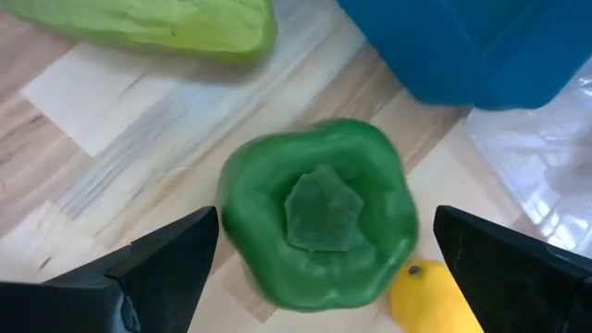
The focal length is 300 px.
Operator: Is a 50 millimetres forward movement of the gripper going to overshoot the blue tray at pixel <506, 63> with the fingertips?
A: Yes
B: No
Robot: B
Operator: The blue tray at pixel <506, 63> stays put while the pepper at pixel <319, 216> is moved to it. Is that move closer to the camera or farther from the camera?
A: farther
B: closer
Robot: A
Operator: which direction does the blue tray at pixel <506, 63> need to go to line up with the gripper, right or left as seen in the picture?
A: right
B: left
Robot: B
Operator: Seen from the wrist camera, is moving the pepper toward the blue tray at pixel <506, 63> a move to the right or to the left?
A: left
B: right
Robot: B
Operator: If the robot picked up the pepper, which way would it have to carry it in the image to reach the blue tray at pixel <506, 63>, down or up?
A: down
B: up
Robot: B
